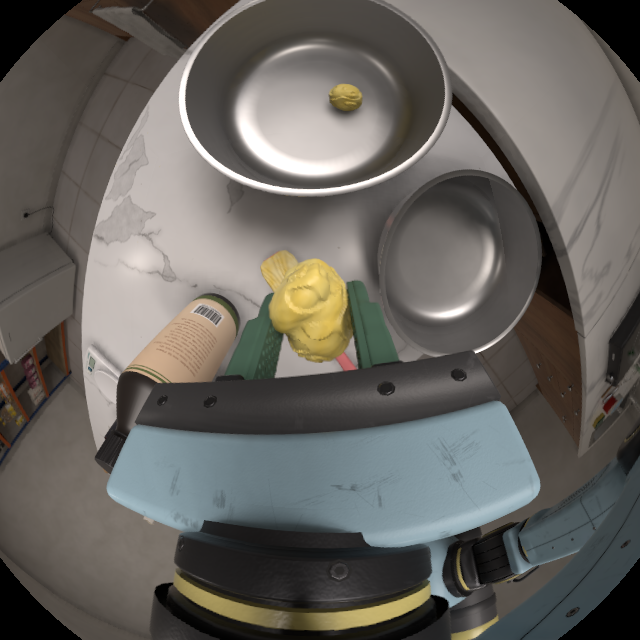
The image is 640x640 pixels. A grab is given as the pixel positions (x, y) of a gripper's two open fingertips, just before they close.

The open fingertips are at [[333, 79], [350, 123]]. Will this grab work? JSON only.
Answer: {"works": true}

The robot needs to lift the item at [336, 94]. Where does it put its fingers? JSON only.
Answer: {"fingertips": [[319, 96], [370, 105]]}

